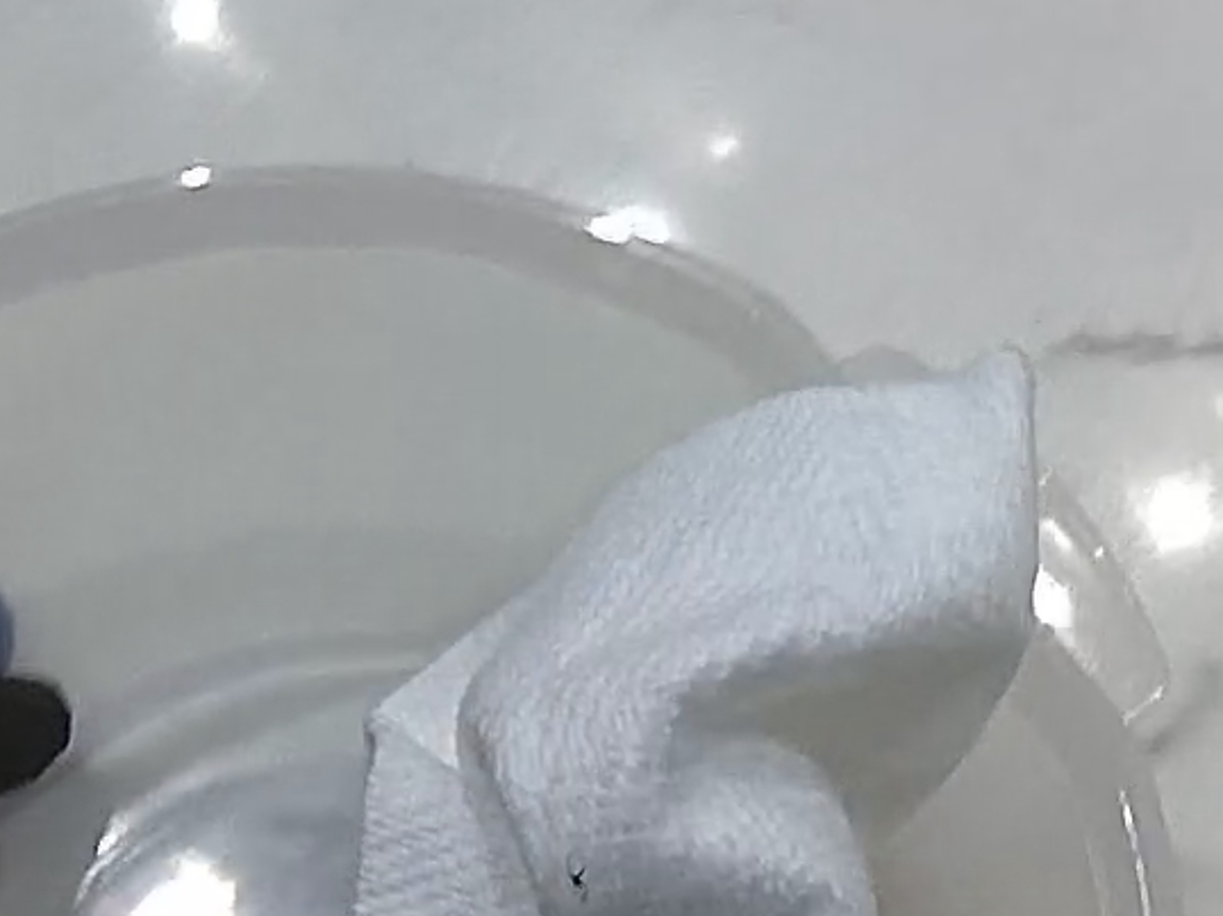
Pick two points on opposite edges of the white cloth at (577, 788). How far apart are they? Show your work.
True span ≈ 3.8 cm
Endpoints: (374, 741), (867, 857)
Span in the image = √((867 − 374)² + (857 − 741)²) = 506 px
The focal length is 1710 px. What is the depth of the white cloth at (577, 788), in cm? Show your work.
Depth = focal length × true span / span in the image = 1710 × 3.8 / 506 = 12.8 cm
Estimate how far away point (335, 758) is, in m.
0.21
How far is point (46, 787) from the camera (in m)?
0.20
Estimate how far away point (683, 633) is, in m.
0.12
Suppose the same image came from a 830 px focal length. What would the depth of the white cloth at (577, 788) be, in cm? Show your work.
Depth = focal length × true span / span in the image = 830 × 3.8 / 506 = 6.2 cm
